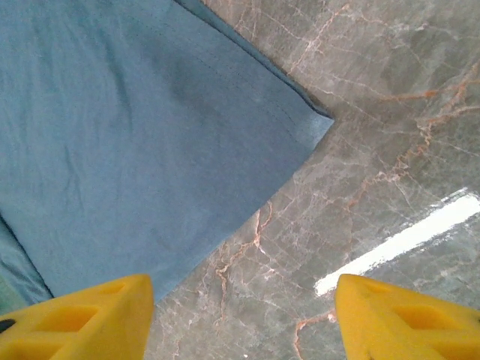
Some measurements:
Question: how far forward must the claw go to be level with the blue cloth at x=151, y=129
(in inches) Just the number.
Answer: 4.9

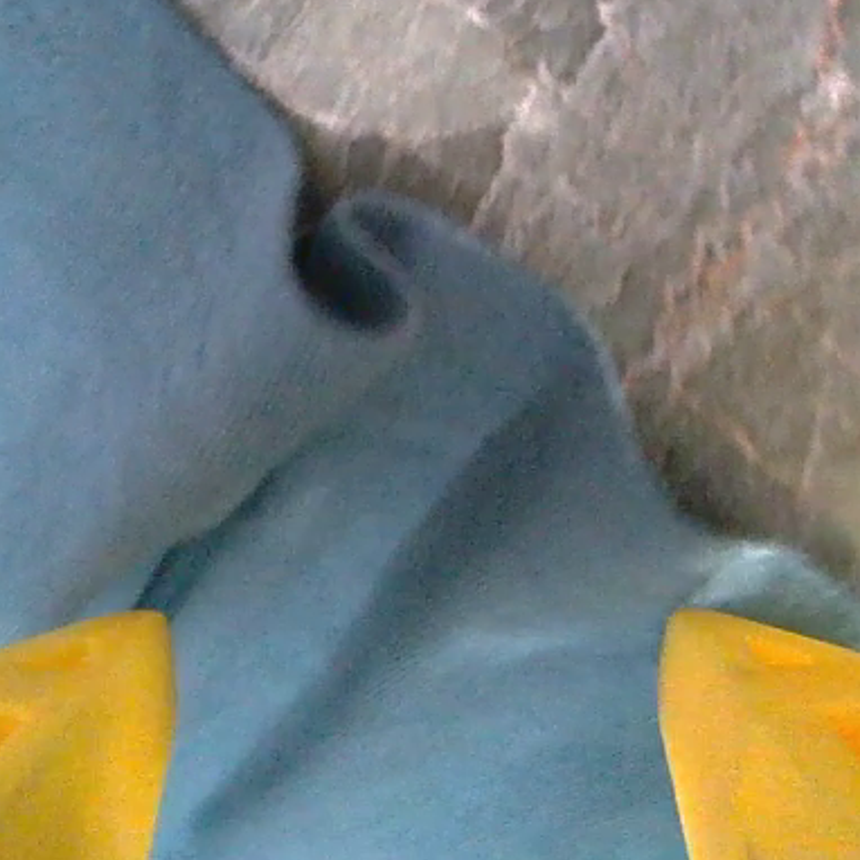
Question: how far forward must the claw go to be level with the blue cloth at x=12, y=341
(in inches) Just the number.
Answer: 1.1

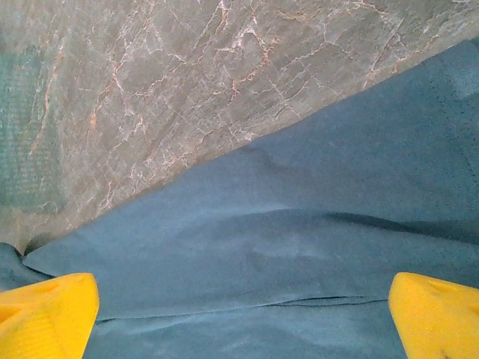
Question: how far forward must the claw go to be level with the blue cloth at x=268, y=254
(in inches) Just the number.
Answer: 3.6

